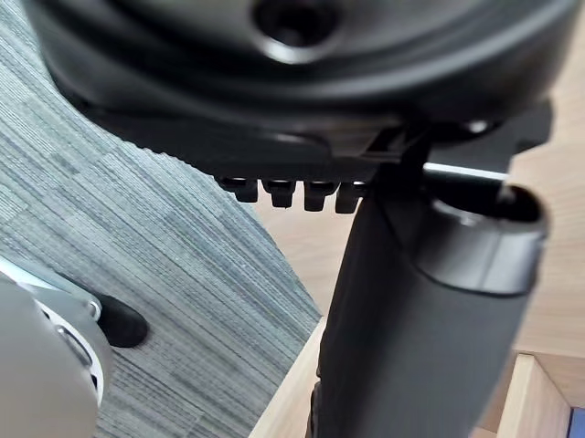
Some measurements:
Is the camera closer to pixel <523, 179> than to pixel <227, 284>? (yes/no) Yes.
Given pixel <102, 412> and pixel <449, 119>, return the one closer to the camera. Checking pixel <102, 412> against pixel <449, 119>, the one with less depth is pixel <449, 119>.
Seen from the camera, which is farther off, pixel <324, 401> or pixel <126, 408>? Of pixel <324, 401> and pixel <126, 408>, the one with the larger depth is pixel <126, 408>.
What is the direct line distance between pixel <449, 119> and pixel <523, 179>? Pixel <449, 119> and pixel <523, 179> are 243 mm apart.
